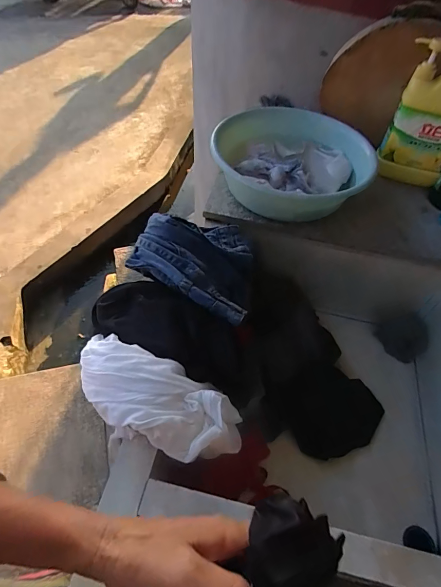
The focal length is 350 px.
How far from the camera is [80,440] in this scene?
112.6 centimetres

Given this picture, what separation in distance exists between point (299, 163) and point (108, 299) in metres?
0.44

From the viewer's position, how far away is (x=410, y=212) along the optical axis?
687 mm

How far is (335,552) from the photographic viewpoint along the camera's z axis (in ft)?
0.82

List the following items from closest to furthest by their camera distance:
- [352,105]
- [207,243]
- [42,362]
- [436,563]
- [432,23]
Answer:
[436,563] < [207,243] < [432,23] < [352,105] < [42,362]

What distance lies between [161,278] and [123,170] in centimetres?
187.4

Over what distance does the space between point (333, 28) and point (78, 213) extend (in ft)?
4.68

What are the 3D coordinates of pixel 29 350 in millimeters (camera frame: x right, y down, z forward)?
(-788, 236, 1436)

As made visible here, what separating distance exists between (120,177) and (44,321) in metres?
0.93

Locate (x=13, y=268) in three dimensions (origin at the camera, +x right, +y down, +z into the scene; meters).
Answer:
(-0.928, -0.112, 1.566)

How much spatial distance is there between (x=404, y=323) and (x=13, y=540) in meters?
0.72

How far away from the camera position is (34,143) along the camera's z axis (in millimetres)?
2353

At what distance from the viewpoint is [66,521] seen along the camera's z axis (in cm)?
24.0

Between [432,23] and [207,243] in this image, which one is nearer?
[207,243]

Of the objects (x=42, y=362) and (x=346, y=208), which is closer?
(x=346, y=208)

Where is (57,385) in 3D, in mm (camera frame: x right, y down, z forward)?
(-572, 322, 1224)

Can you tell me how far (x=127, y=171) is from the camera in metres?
2.13

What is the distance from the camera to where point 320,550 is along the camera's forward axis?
0.24 meters

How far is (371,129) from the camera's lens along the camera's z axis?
29.24 inches

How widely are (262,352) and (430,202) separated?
45.8 cm

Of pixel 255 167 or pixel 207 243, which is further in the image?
pixel 255 167

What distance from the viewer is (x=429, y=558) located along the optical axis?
0.37 metres

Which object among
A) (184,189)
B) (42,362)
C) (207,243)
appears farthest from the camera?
(184,189)
